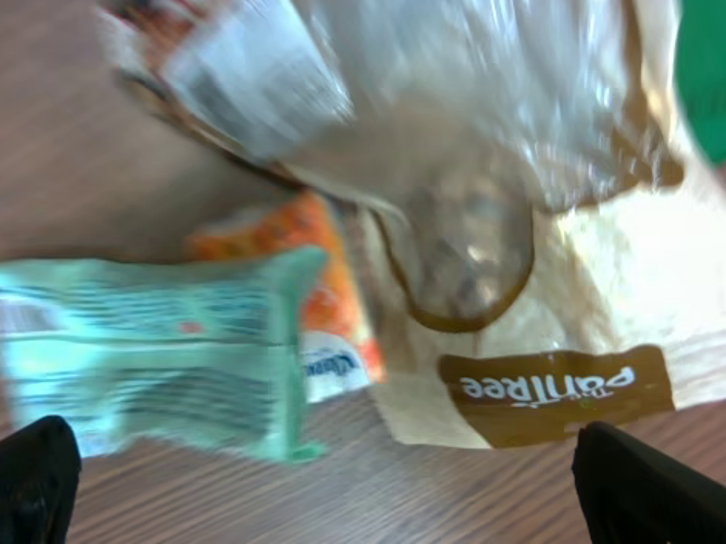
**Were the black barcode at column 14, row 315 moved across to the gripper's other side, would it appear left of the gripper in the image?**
no

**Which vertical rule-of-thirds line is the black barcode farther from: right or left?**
right

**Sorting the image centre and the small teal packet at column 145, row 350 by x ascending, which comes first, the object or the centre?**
the object

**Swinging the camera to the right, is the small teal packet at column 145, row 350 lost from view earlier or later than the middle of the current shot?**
earlier

